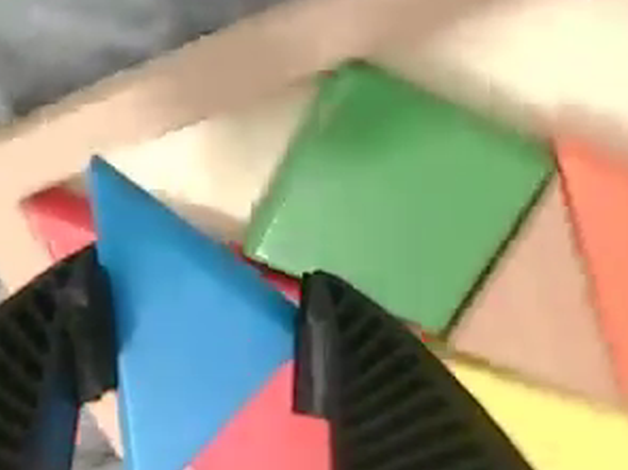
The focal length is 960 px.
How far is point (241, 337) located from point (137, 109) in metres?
0.042

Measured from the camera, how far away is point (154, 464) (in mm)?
124

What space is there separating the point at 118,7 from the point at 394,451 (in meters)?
0.081

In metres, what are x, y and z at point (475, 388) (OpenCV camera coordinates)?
(0.027, 0.026, 0.172)

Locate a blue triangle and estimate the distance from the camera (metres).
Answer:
(177,354), 0.123 metres

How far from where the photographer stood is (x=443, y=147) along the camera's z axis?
0.149 m

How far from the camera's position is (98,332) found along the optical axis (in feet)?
0.383

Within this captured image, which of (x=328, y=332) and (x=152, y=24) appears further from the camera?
(x=152, y=24)

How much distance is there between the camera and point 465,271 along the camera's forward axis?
0.160 metres

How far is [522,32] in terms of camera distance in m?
0.147

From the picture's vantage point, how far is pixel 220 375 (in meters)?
0.124

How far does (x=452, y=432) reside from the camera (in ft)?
0.331

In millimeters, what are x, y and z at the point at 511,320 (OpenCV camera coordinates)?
(33, 14, 171)

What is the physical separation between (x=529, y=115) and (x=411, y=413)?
6.7 centimetres

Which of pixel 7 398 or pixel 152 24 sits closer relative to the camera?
pixel 7 398

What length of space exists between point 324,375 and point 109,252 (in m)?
0.032

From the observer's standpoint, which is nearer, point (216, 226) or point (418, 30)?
point (418, 30)

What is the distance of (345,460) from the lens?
0.097 m
